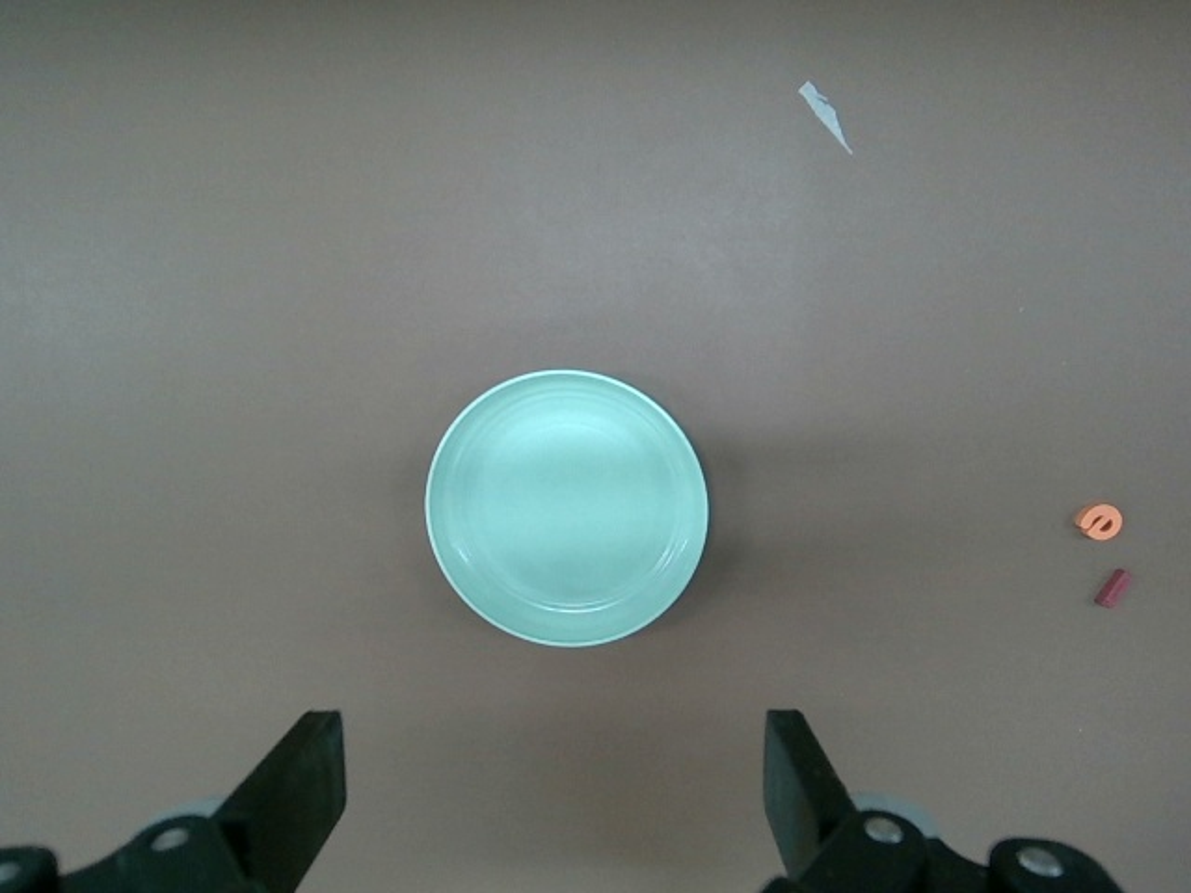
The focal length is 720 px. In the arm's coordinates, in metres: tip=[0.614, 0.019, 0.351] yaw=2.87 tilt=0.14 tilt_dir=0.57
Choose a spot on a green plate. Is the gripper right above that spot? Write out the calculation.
Green plate: pixel (564, 506)
Spot straight below the gripper: (632, 447)
Error right in the picture ~ -0.049 m
Error up in the picture ~ -0.044 m
Picture right, in the arm's axes = (cos(yaw), sin(yaw)) = (cos(2.87), sin(2.87)) = (-0.963, 0.268)
Picture up, in the arm's axes = (-sin(yaw), cos(yaw)) = (-0.268, -0.963)
Move = error right * picture right + error up * picture up = -0.049 * (-0.963, 0.268) + (-0.044) * (-0.268, -0.963) = (0.059, 0.029) m
Goal = tip + move = (0.614, 0.019) + (0.059, 0.029) = (0.673, 0.048) m
Distance to move = sqrt(0.059**2 + 0.029**2) = 0.066 m
Lined up (within 0.02 m)? 0.066 >= 0.02, so no
